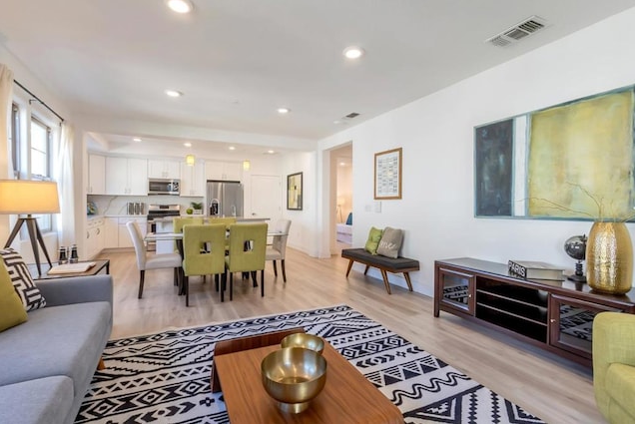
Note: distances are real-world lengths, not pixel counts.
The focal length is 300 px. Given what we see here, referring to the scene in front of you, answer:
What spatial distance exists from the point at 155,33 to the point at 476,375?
3545 mm

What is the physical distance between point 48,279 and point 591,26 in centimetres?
449

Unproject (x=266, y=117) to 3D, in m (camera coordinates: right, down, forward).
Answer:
(-0.82, -1.51, 4.69)

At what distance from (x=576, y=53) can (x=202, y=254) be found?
4009mm

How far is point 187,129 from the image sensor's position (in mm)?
5245

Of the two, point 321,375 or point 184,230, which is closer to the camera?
point 321,375

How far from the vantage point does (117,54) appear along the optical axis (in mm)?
2757

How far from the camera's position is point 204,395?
177 centimetres

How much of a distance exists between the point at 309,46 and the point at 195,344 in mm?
2724

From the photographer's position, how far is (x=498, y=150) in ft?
9.72

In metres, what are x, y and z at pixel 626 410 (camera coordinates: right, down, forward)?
(1.28, 0.82, 1.22)

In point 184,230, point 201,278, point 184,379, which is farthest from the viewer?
point 201,278

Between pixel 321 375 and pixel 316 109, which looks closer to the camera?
pixel 321 375

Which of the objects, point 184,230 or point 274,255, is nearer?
point 184,230

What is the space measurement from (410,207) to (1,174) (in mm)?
4239

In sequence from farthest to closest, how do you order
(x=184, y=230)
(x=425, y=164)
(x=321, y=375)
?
(x=425, y=164), (x=184, y=230), (x=321, y=375)

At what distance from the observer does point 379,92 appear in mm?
3676

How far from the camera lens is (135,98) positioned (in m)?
3.86

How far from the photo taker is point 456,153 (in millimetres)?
3436

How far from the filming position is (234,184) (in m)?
8.06

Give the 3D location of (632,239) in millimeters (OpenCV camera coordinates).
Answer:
(2266, 201, 2126)

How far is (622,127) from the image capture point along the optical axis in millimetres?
2145

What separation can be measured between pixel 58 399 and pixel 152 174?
7264 millimetres
